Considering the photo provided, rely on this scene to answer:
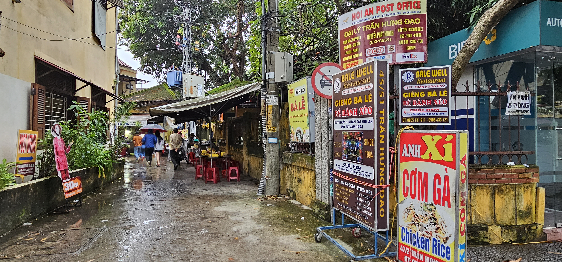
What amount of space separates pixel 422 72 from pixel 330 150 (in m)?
1.85

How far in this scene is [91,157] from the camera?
760 cm

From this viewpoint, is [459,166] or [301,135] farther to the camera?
[301,135]

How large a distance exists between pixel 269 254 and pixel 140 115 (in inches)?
796

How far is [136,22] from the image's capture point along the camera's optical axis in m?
20.5

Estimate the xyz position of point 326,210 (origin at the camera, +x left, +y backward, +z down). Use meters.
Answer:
(-0.75, -5.20, 1.32)

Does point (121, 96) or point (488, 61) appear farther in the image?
point (121, 96)

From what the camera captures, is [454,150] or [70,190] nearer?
[454,150]

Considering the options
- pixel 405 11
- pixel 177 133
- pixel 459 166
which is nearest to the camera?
pixel 459 166

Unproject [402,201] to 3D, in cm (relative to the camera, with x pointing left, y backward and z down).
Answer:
(-131, -338, 76)

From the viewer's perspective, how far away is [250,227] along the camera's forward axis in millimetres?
4902

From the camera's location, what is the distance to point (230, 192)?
7.66 meters

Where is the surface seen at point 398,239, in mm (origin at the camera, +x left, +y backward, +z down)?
(-1276, -3404, 1185)

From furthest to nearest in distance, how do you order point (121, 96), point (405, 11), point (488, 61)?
point (121, 96), point (488, 61), point (405, 11)

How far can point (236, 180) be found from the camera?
9562 millimetres

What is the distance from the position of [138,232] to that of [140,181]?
5262 mm

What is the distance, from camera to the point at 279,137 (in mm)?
7359

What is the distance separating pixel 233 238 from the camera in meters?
4.39

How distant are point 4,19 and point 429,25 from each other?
860 centimetres

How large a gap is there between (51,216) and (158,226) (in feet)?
7.13

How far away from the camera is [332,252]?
156 inches

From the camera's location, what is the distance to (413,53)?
4.57 meters

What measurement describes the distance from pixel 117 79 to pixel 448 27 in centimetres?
1424
